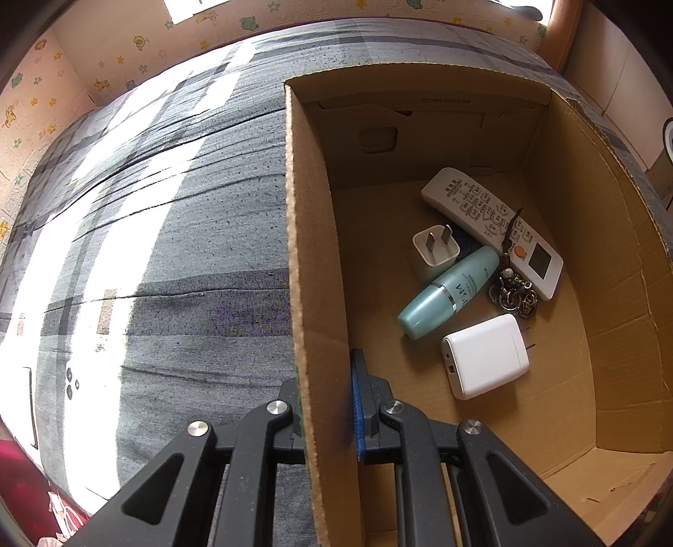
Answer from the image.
1. Is it more than 7.6 cm from the camera to the small white plug at <435, 252>? Write 1 for yes and 0 for no.
1
2. Estimate the real-world distance between the open cardboard box at <311, 252> and the white charger at <483, 358>. Use cm. Use a full sentence.
The open cardboard box at <311, 252> and the white charger at <483, 358> sit about 11.6 cm from each other.
3. How far away does the white remote at <492, 227> sit from the point where this was shot (cm)? Use a full sentence.
The white remote at <492, 227> appears at a camera distance of 16.1 cm.
4. Check if the teal bottle at <445, 294> is closer to camera than the open cardboard box at <311, 252>. Write 1 for yes and 0 for no.
0
5. What's the depth to the spot at <383, 282> (cm)? Use a full sentence.
The distance between the camera and the spot at <383, 282> comes out to 18.1 cm.
6. So how far away from us is the keychain at <512, 290> in this picture (cm)? Use a full sentence.
Seen from the camera, the keychain at <512, 290> lies at a depth of 15.4 cm.
7. Answer this for the image: the white charger at <483, 358> closer to the camera than the spot at <128, 224>? Write 1 for yes and 0 for no.
1
8. Between the white remote at <492, 227> and the teal bottle at <445, 294>, what's the distance (cm)? Use a full sentence.
The actual distance between the white remote at <492, 227> and the teal bottle at <445, 294> is close to 7.1 cm.
